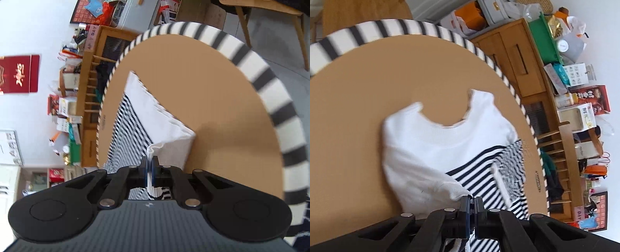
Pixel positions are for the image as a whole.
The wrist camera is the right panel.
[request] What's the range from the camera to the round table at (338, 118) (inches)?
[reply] 7.0 in from the camera.
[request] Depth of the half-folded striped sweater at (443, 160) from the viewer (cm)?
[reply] That's 28.8 cm.
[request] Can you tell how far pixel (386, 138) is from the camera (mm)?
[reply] About 217 mm from the camera.
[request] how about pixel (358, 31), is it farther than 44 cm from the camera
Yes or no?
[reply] no
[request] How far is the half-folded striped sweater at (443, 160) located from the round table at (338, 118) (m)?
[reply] Around 0.162 m.
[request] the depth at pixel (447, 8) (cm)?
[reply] Around 114.9 cm.
